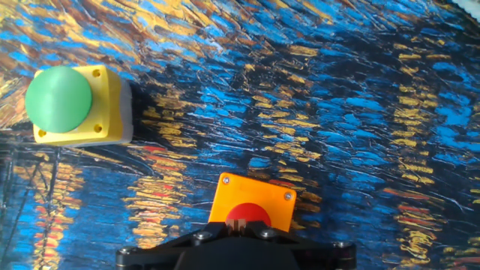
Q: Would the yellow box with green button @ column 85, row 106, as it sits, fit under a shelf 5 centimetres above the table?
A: no
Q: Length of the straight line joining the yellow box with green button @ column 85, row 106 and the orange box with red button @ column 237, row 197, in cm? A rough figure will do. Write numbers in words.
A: sixteen centimetres
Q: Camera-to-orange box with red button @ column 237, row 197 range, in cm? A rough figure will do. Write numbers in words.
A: thirty-one centimetres
